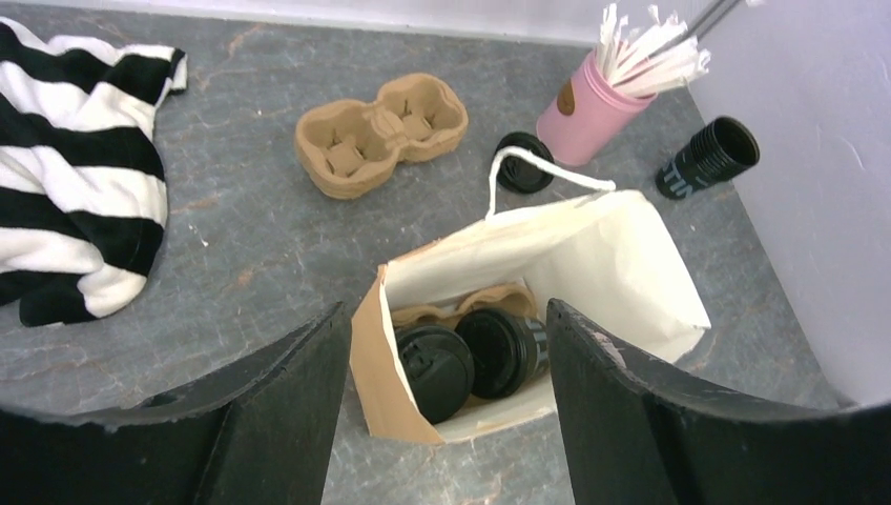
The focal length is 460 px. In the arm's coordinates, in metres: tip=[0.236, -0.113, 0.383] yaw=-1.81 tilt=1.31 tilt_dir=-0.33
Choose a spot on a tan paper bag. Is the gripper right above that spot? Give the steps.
Tan paper bag: at (585, 247)
Spot straight below the gripper: (338, 409)
Offset right in the picture ≈ 0.189 m
Offset up in the picture ≈ 0.127 m
Picture right, in the arm's axes = (cos(yaw), sin(yaw)) = (cos(-1.81), sin(-1.81)) = (-0.237, -0.972)
Picture up, in the arm's axes = (-sin(yaw), cos(yaw)) = (0.972, -0.237)
Move = offset right × picture right + offset up × picture up = 0.189 × (-0.237, -0.972) + 0.127 × (0.972, -0.237) = (0.079, -0.214) m
New position = tip + move = (0.236, -0.113) + (0.079, -0.214) = (0.315, -0.327) m
Distance to move = √(0.079² + (-0.214)²) = 0.228 m
Lined up (within 0.02 m)? 0.228 ≥ 0.02, so no
